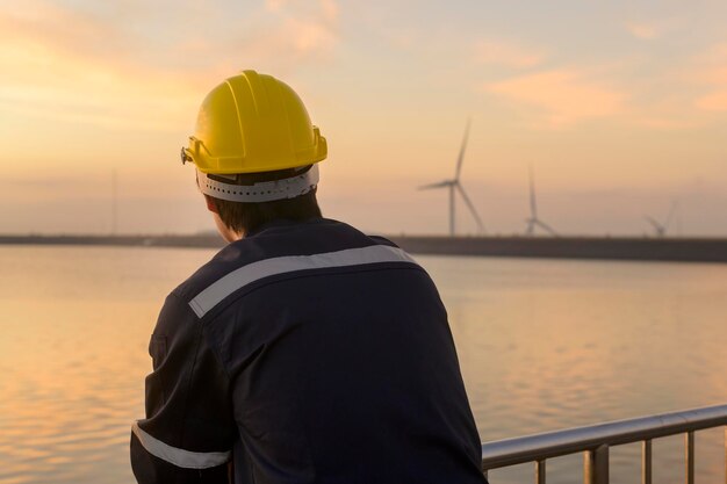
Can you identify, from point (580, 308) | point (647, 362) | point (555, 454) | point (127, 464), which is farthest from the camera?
point (580, 308)

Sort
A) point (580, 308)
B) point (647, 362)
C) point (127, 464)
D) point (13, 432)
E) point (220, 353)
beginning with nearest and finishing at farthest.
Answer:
point (220, 353), point (127, 464), point (13, 432), point (647, 362), point (580, 308)

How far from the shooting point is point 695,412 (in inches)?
125

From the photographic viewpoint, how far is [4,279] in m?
79.5

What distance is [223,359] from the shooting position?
1.70 meters

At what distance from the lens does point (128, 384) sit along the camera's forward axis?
958 inches

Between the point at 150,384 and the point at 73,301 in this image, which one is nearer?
the point at 150,384

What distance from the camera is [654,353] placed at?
105 ft

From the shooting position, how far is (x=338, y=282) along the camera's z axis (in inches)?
68.9

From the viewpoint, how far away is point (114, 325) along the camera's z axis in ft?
126

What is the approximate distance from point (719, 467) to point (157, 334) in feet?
49.5

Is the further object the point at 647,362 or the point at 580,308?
the point at 580,308

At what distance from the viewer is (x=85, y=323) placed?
130 ft

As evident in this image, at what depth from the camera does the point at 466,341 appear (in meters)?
33.7

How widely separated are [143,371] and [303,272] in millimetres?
25740

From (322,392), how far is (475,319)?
40462mm

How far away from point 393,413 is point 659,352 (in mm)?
32121

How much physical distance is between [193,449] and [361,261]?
18.3 inches

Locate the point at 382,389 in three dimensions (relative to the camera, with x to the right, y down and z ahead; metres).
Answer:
(0.03, 0.27, 1.75)

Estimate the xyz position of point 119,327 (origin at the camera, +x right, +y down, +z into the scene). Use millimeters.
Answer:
(-9438, 3318, 37594)

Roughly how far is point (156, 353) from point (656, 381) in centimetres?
2632

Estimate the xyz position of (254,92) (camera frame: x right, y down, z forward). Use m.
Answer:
(-0.22, -0.30, 1.95)
